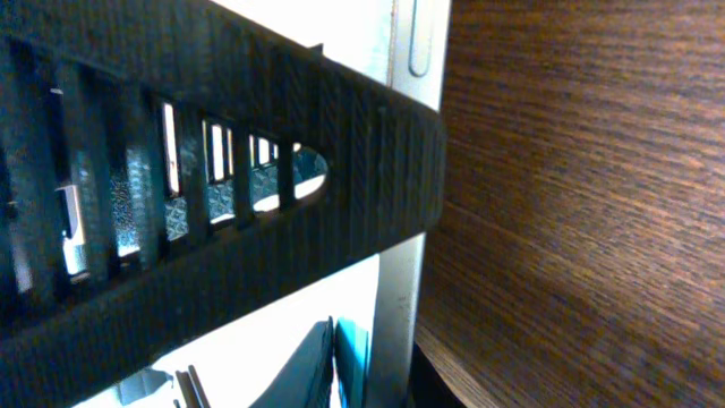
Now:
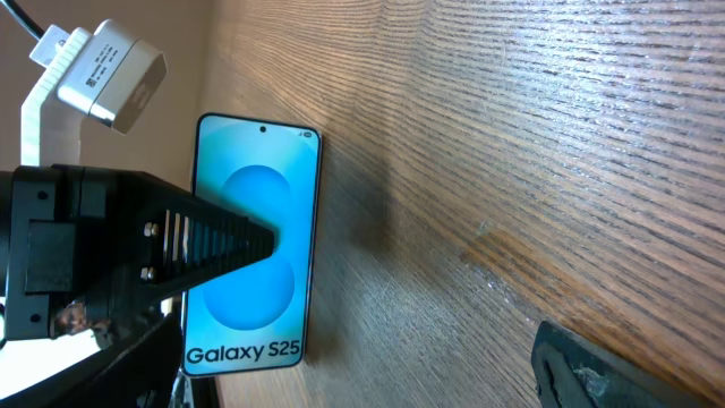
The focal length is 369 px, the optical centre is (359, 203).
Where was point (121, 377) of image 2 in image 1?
on the gripper
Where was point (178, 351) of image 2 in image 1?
on the gripper
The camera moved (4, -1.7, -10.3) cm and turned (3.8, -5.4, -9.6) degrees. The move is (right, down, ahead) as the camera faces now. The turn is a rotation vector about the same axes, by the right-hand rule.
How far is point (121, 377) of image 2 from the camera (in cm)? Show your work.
Match in image 1: it moves with the camera, so can't triangulate
Estimated depth ≈ 7.1 cm
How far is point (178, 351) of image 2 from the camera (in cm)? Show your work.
Match in image 1: it moves with the camera, so can't triangulate
Estimated depth ≈ 9.4 cm
